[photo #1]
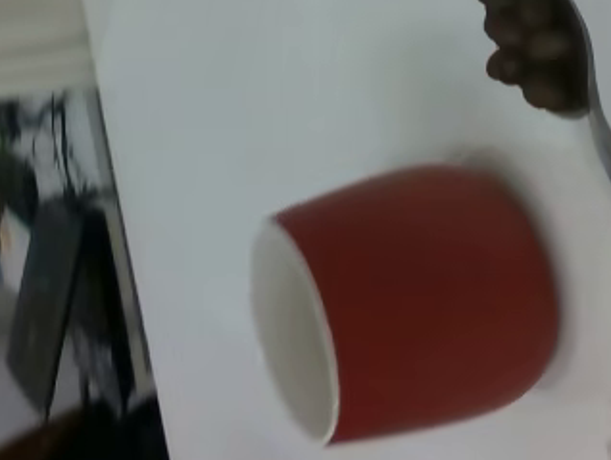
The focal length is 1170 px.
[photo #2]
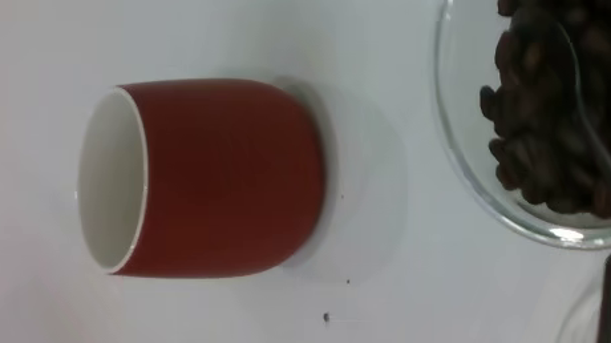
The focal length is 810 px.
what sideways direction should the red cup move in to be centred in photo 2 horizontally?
right
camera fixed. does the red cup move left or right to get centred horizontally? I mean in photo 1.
left
